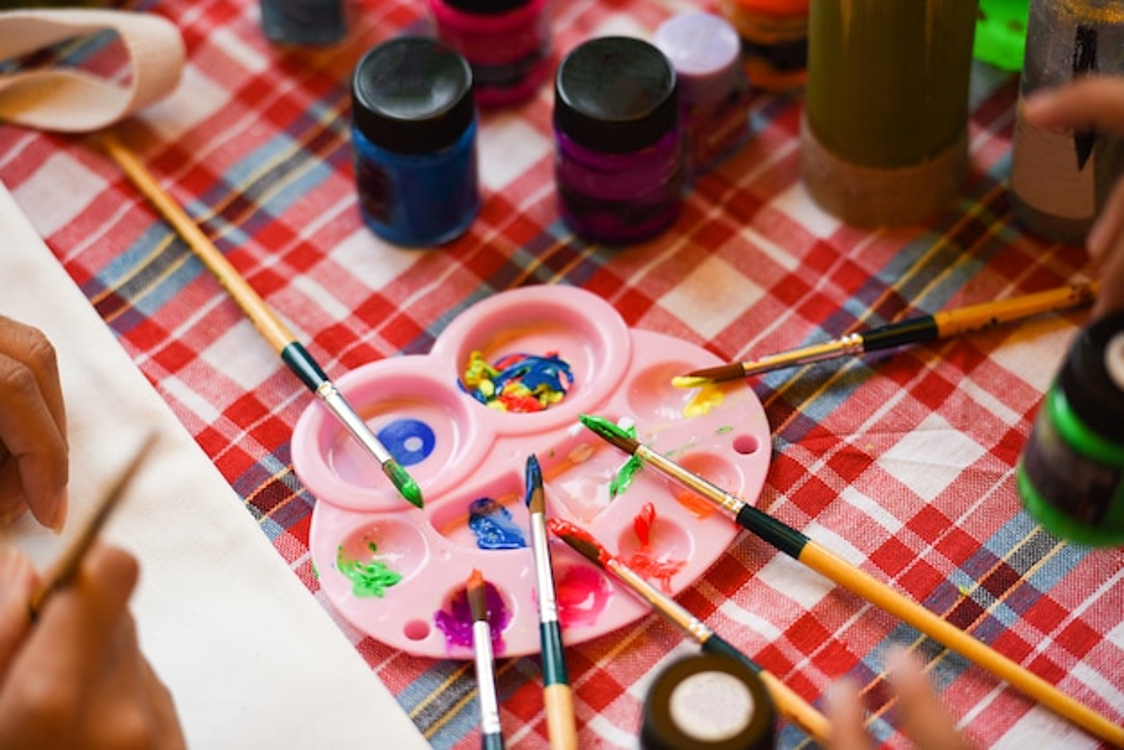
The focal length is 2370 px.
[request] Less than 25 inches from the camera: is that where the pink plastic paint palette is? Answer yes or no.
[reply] No.
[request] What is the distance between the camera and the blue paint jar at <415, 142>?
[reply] ~34.8 inches.
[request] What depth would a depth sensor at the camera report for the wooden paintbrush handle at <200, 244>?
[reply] ~36.0 inches.
